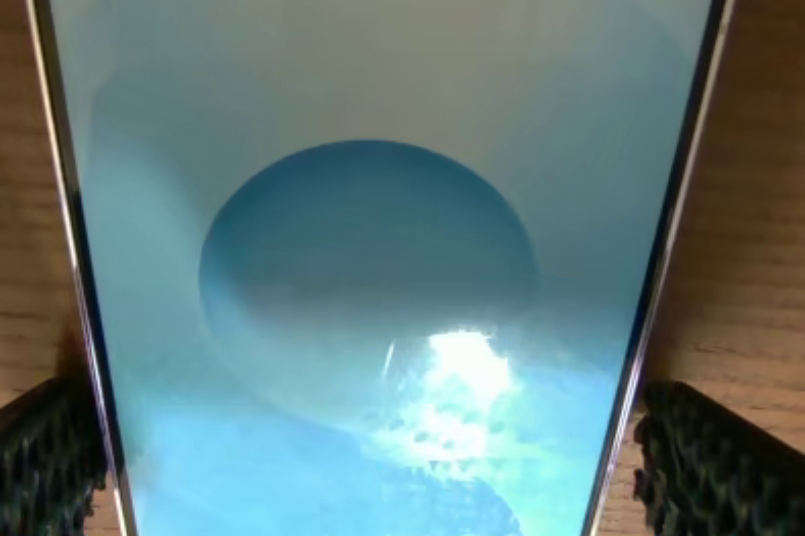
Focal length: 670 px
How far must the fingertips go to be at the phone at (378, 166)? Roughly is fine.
about 4 cm
